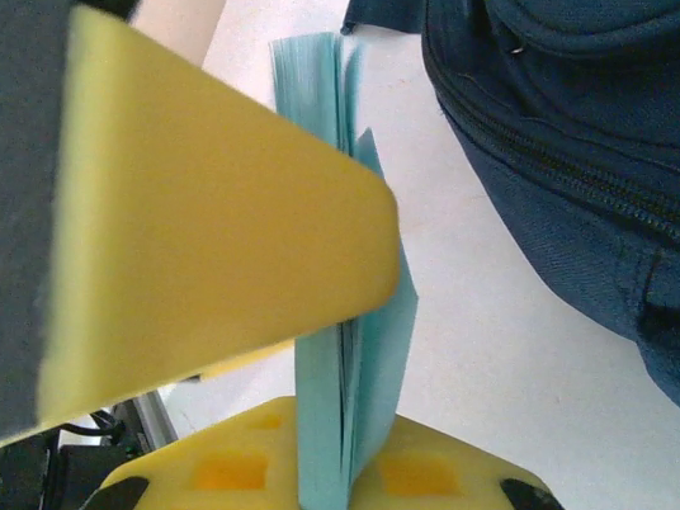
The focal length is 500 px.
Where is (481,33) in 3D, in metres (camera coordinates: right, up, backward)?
(0.048, 0.076, -0.171)

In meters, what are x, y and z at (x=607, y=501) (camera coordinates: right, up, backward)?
(0.081, -0.075, -0.156)

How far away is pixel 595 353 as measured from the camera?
0.553 ft

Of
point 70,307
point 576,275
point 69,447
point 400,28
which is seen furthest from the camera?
point 69,447

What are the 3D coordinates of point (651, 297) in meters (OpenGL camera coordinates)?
(0.065, -0.009, -0.106)

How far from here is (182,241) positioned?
0.041 metres

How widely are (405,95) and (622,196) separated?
7.38 inches

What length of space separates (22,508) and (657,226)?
416 millimetres

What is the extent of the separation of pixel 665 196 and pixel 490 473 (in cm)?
6.9

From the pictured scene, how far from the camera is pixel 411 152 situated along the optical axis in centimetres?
26.2

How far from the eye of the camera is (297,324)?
4.8cm

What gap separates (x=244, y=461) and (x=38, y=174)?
1.99 inches

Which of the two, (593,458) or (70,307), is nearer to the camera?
(70,307)

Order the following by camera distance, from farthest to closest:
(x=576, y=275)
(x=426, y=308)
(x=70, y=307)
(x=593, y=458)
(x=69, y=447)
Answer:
1. (x=69, y=447)
2. (x=426, y=308)
3. (x=593, y=458)
4. (x=576, y=275)
5. (x=70, y=307)

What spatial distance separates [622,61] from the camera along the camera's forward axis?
0.123m

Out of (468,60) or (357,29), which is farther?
(357,29)

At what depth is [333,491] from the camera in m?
0.059

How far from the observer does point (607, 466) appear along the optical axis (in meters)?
0.159

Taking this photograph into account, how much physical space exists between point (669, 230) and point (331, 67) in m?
0.073

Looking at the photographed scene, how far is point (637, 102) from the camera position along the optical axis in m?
0.128

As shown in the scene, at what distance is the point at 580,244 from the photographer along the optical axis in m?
0.119

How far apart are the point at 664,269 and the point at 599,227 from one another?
1.6cm

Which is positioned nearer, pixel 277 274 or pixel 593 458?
pixel 277 274
